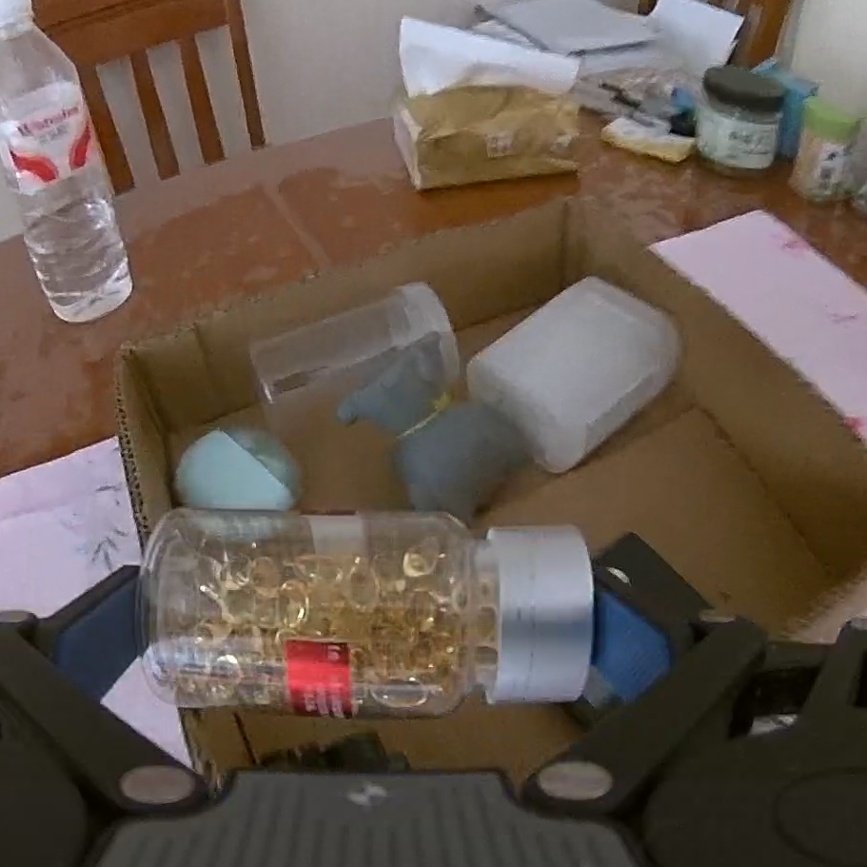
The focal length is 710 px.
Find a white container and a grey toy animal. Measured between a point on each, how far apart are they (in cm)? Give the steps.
White container: pixel (572, 375), depth ≈ 29.0 cm
Grey toy animal: pixel (450, 457), depth ≈ 27.1 cm
Difference in the image plane ≈ 6.3 cm
Depth difference = 29.0 - 27.1 = 1.9 cm
Straight-line distance = sqrt(difference in the image plane^2 + depth difference^2) = sqrt(6.3^2 + 1.9^2) = 6.6 cm
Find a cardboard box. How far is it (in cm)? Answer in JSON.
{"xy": [736, 474], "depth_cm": 28.6}
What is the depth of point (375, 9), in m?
1.16
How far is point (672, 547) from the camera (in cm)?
27.0
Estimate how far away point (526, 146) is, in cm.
49.9
